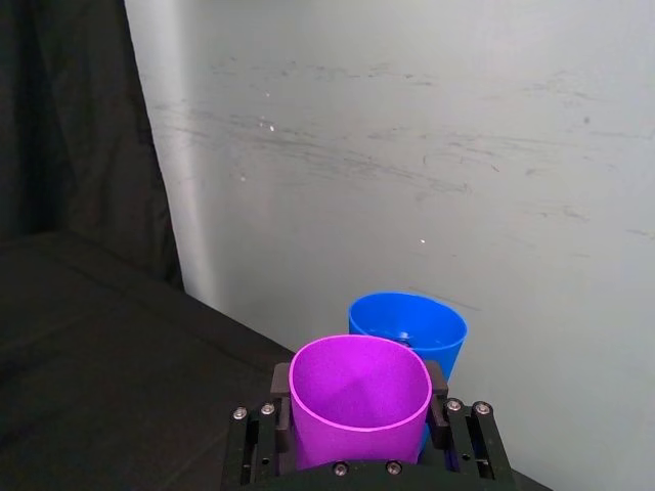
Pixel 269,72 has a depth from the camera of 70.4 cm.
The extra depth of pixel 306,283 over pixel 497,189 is 28.5 cm.
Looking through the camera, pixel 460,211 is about 58.8 cm away.
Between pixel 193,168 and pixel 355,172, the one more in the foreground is pixel 355,172.
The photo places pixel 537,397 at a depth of 61.7 cm.
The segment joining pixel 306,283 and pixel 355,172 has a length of 27.3 cm.
